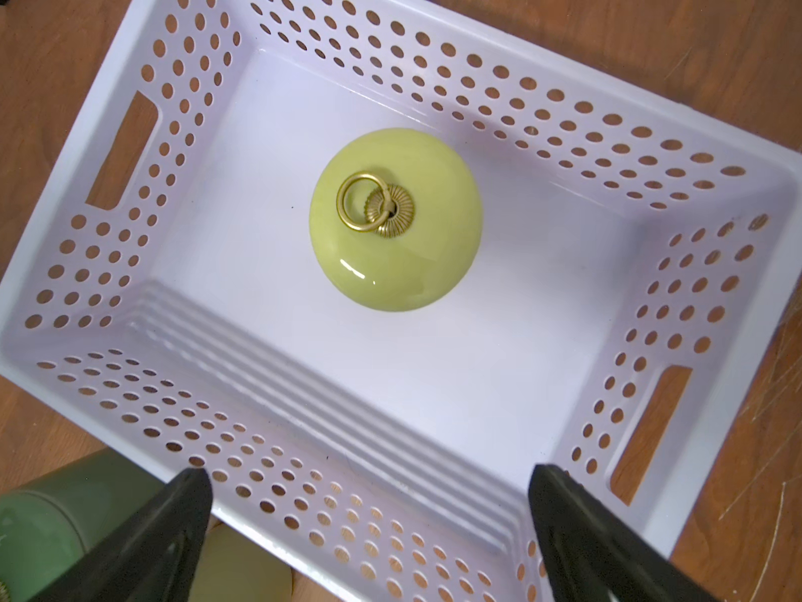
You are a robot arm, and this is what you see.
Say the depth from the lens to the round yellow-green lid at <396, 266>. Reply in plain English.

Relative to the camera, the round yellow-green lid at <396, 266> sits at a depth of 15 cm.

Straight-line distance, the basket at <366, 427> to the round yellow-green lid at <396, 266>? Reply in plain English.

The estimated distance from the round yellow-green lid at <396, 266> to the basket at <366, 427> is 13 cm.

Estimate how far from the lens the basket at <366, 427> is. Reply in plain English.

The camera is separated from the basket at <366, 427> by 23 cm.

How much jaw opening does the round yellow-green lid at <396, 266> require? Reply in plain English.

The round yellow-green lid at <396, 266> is roughly 8 cm across.

